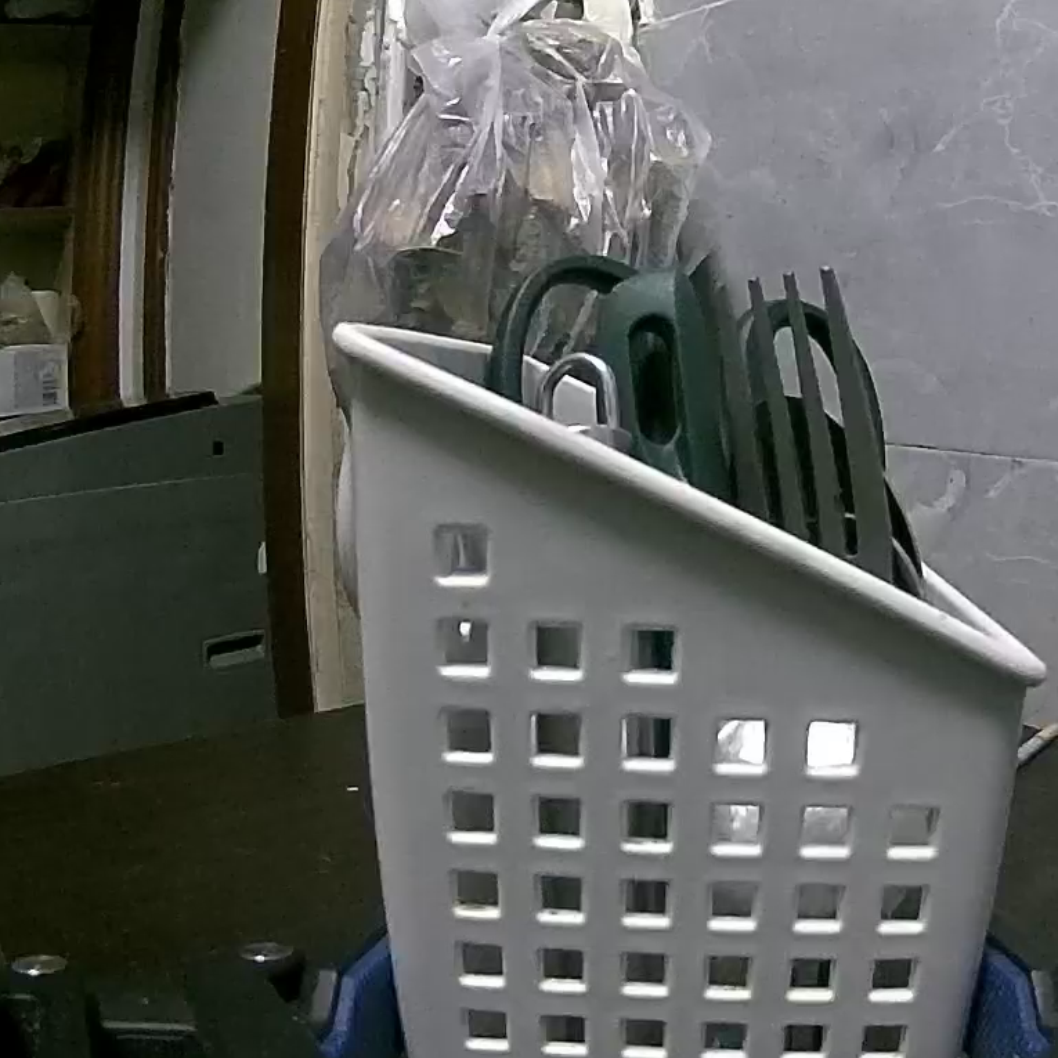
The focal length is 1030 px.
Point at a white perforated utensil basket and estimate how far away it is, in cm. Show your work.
Pixel: (675, 878)
Edge pixels: (371, 771), (1018, 755)
Size in the image = √((1018 − 371)² + (771 − 755)²) = 647 px
True size ≈ 6.7 cm
Depth = focal length × true size / size in the image = 1030 × 6.7 / 647 = 10.7 cm
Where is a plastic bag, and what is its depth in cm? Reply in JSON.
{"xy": [523, 145], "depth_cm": 49.1}
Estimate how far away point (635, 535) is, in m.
0.095
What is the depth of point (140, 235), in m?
1.548
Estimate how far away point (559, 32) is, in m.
0.526
